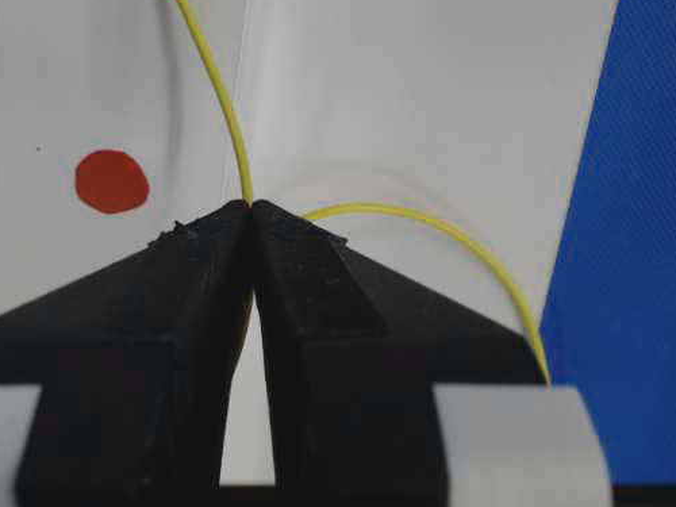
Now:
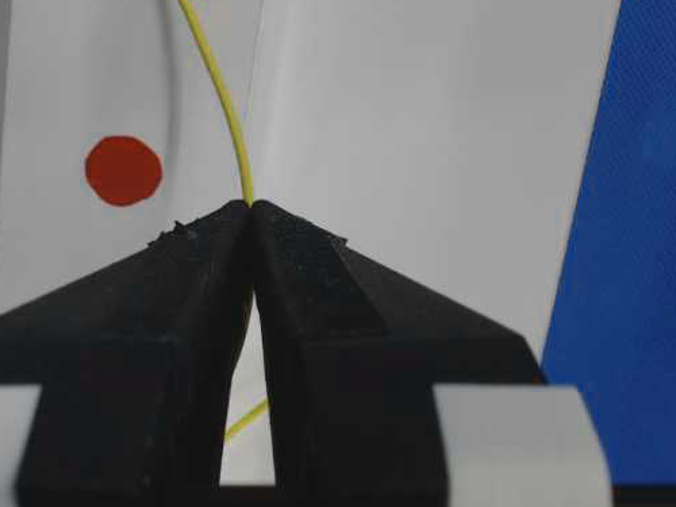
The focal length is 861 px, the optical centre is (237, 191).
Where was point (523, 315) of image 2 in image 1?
[559, 91]
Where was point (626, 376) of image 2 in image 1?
[666, 159]
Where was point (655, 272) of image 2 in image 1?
out of view
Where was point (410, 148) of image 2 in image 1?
out of view
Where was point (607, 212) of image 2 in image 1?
out of view
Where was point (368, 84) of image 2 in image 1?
out of view
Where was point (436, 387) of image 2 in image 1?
on the gripper
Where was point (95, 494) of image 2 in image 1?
on the gripper
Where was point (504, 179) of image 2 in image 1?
out of view
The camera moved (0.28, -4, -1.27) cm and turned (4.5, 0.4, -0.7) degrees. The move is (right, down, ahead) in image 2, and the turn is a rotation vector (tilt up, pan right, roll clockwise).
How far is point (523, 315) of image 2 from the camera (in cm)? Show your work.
Match in image 1: (559, 91)
Lens distortion: small
With the camera's turn undone = (559, 91) rotated by (-4.5, -0.4, 0.7) degrees = (551, 163)
Shift in y = 163 - 315 = -152 px
Pixels from centre = 163 - 191 = -28 px
Depth = (focal length * move down - pixels from centre * move ahead) / shift = (861 * (-4) - (-28) * (-1.27)) / (-152) = (-3444 - 35.56) / (-152) = -3479.56 / (-152) = 22.9 cm
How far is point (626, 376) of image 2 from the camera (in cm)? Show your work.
Match in image 1: (666, 159)
Lens distortion: small
With the camera's turn undone = (666, 159) rotated by (-4.5, -0.4, 0.7) degrees = (659, 232)
Shift in y = 232 - 376 = -144 px
Pixels from centre = 232 - 191 = 41 px
Depth = (focal length * move down - pixels from centre * move ahead) / shift = (861 * (-4) - 41 * (-1.27)) / (-144) = (-3444 - (-52.07)) / (-144) = -3391.93 / (-144) = 23.6 cm
